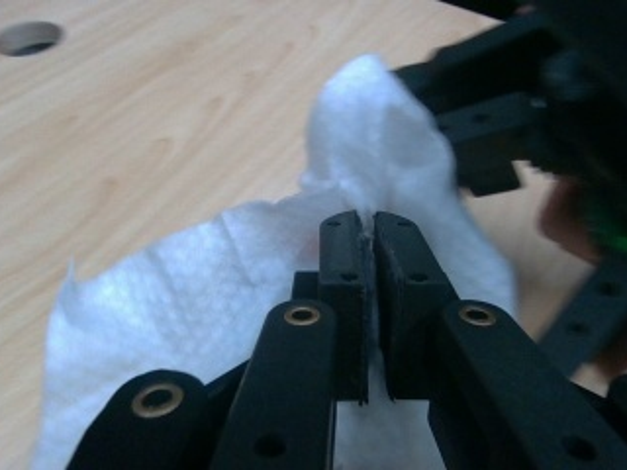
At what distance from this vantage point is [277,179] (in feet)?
0.798

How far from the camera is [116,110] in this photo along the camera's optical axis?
27.6cm

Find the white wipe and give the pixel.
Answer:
[204, 284]

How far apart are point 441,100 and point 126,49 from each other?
0.276 metres

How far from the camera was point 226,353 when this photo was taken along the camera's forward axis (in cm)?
17.8

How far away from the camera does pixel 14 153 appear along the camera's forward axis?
0.251m

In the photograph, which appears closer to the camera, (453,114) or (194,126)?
(453,114)

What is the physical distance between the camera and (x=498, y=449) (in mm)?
50

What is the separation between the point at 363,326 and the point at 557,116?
0.073m

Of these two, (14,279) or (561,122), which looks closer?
(561,122)

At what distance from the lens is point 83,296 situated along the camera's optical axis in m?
0.193

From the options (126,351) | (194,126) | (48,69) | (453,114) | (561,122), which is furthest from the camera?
(48,69)

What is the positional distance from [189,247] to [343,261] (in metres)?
0.130

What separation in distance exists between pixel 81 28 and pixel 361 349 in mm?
366

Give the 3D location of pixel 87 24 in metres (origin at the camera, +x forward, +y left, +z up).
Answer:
(0.336, 0.178, 0.166)

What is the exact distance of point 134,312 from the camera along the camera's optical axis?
7.38 inches

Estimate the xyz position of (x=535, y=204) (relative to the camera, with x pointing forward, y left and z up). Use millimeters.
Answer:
(238, -127, 17)

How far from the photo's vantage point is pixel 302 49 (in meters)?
0.323
